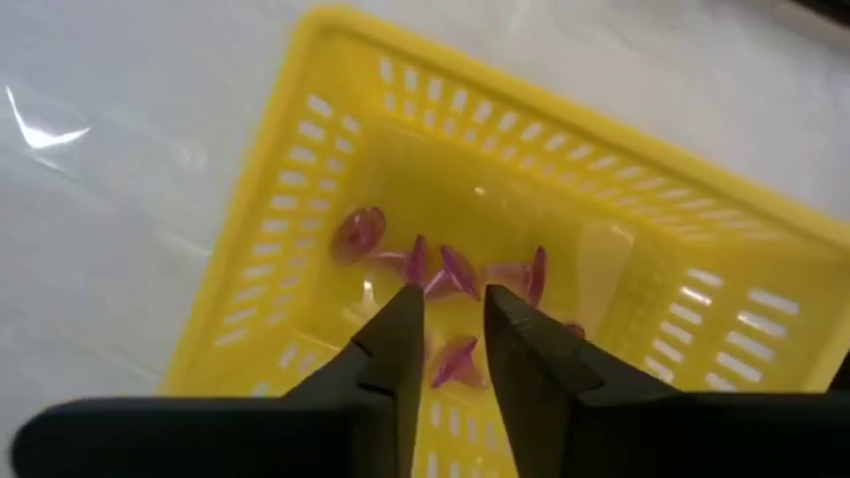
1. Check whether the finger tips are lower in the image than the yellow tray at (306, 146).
Yes.
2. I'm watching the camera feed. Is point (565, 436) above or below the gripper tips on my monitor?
Below.
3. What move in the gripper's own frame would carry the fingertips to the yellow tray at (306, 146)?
Left by 1.6 inches, up by 1.5 inches and forward by 1.0 inches.
